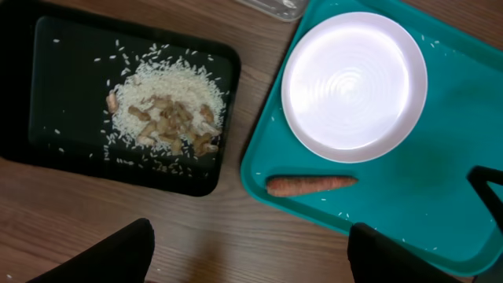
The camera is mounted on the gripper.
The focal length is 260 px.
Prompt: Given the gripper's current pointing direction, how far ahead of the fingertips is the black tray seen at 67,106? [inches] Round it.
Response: 10

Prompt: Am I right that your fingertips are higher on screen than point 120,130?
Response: no

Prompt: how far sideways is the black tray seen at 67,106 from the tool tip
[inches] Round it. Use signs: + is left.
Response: 9

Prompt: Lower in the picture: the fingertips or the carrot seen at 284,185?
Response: the fingertips

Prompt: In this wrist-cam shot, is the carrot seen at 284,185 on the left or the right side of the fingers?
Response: right

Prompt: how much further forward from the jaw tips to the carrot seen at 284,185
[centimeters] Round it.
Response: 21

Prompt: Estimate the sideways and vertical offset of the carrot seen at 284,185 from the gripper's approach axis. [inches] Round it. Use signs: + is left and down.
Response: (-2, 5)

